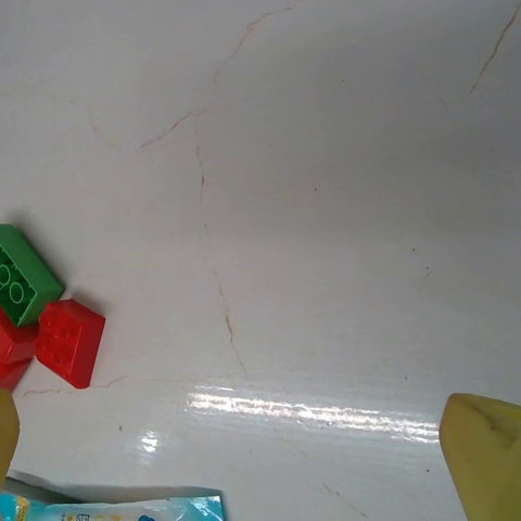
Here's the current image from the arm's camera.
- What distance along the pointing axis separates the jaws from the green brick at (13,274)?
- 15.8 cm
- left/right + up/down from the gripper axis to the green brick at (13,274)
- Left by 13.2 cm; down by 5.2 cm
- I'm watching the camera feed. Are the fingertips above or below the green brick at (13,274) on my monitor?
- Below
